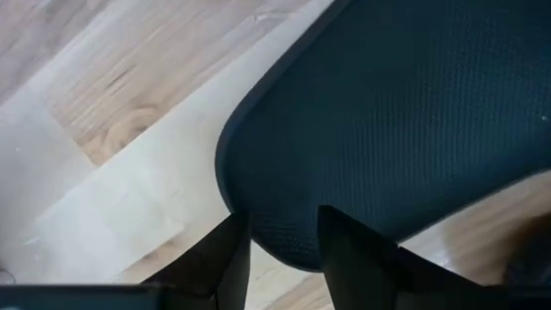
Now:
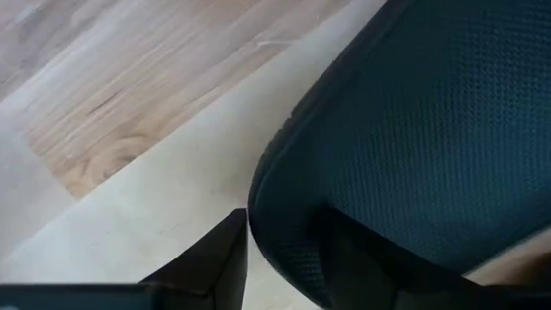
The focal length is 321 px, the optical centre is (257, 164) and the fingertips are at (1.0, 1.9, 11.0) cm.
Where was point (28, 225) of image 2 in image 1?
[53, 192]
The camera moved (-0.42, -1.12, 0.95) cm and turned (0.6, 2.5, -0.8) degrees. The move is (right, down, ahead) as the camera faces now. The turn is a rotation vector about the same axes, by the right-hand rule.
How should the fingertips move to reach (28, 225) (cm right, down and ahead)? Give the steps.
Same point in image 1: (53, 192)
Lens distortion: small
Without the rotation = (53, 192) rotated by (-0.6, -2.5, 0.8) degrees = (32, 193)
Parallax in y = 193 − 225 = -32 px
Pixels from centre = 193 − 164 = 29 px
Depth = (focal length × move down − pixels from centre × move ahead) ÷ parallax = (321 × (-1.12) − 29 × 0.95) ÷ (-32) = (-359.52 − 27.55) ÷ (-32) = -387.07 ÷ (-32) = 12.1 cm
Right of the camera ≈ -8.8 cm
Down from the camera ≈ 2.3 cm
Offset = (right, down, depth) − fingertips = (-8.8, 2.3, 12.1) − (1.0, 1.9, 11.0) = (-9.8, 0.4, 1.1) cm
Would the fingertips close on that exact spot? no
